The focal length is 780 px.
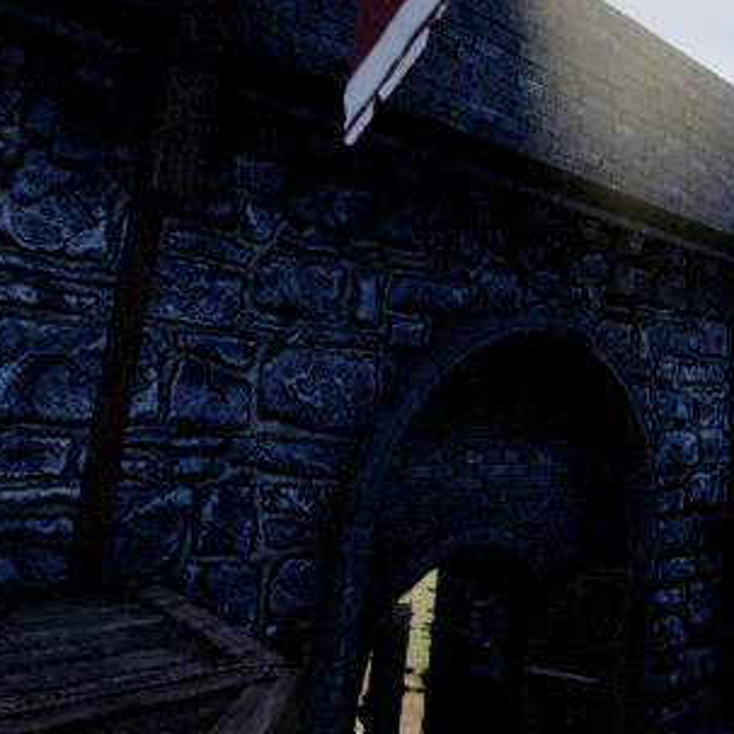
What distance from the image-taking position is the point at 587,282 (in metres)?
10.1

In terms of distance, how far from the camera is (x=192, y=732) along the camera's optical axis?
436 cm

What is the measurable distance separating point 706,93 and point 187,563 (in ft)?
31.2

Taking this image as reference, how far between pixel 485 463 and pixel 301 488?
3428 mm

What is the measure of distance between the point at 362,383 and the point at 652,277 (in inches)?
205

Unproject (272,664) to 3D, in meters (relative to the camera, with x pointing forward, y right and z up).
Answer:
(5.15, -0.49, -1.71)

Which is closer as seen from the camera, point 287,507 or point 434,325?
point 287,507

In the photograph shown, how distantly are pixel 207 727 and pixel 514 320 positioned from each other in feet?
18.9

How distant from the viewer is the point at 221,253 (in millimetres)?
7286

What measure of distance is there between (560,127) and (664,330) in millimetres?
3919

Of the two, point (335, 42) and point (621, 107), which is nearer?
point (335, 42)

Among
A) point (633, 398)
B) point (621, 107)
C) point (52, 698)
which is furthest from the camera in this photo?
point (633, 398)

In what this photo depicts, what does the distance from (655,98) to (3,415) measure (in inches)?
339

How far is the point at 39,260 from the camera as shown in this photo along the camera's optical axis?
6.48 metres

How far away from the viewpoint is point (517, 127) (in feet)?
28.2

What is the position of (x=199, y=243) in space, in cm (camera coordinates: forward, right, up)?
(717, -141, 114)

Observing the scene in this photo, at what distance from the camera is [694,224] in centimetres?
1067

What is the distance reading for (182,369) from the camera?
7.19 m

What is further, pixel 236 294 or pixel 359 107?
pixel 236 294

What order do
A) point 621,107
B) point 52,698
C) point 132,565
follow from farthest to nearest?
point 621,107, point 132,565, point 52,698

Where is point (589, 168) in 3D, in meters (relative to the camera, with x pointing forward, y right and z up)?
(9.35, 2.84, 2.55)

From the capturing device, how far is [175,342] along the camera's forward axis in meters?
7.13

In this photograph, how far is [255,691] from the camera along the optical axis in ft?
15.7
